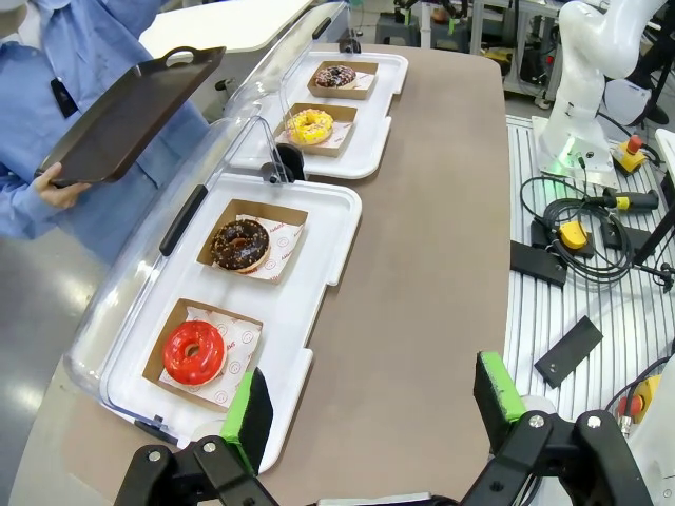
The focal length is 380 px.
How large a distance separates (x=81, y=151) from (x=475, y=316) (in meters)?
0.620

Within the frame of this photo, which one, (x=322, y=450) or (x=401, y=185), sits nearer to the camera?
(x=322, y=450)

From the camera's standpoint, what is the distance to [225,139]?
47.1 cm

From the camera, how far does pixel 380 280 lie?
0.549m

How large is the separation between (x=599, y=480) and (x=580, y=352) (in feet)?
2.080

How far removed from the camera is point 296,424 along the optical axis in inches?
17.59

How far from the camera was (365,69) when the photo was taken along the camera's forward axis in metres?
0.853

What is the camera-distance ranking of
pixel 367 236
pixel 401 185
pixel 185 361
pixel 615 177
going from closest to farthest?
pixel 185 361 < pixel 367 236 < pixel 401 185 < pixel 615 177

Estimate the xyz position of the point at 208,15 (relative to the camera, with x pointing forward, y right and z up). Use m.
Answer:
(1.398, -0.571, 1.085)

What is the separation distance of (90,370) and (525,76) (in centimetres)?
272.9

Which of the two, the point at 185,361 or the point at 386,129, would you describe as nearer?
the point at 185,361

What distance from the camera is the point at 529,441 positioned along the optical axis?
8.2 centimetres

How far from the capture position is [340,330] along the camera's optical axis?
20.20 inches

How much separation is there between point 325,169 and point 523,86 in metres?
2.204

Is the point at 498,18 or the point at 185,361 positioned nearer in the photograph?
the point at 185,361

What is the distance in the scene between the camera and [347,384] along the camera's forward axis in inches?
18.54

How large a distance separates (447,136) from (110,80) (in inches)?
25.78

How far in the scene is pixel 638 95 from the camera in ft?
5.007

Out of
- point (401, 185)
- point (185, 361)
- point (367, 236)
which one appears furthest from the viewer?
point (401, 185)

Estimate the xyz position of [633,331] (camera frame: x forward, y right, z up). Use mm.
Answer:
(586, 590, -145)

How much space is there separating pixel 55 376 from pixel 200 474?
73.95 inches

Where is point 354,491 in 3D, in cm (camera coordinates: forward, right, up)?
(39.6, 2.2, -27.8)

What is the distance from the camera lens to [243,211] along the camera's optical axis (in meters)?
0.623
